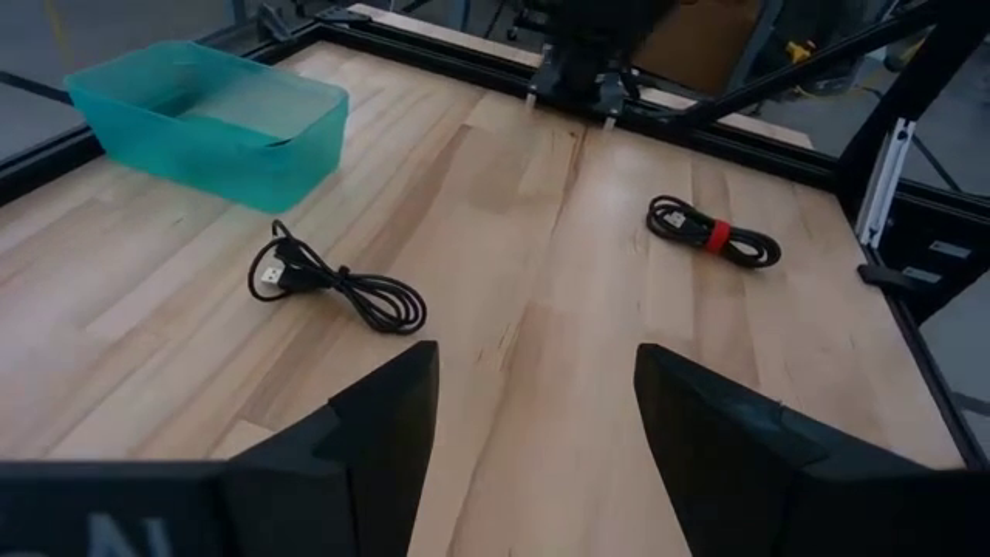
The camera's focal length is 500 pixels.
In this picture, the teal bin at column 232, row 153 is left of the gripper or right?
From the hand's current position, the teal bin is to the left.
Along the tool's pointing axis, how far past the tip is the teal bin?
Moving straight along its axis, the tool tip reaches the level of the teal bin after 0.293 m.
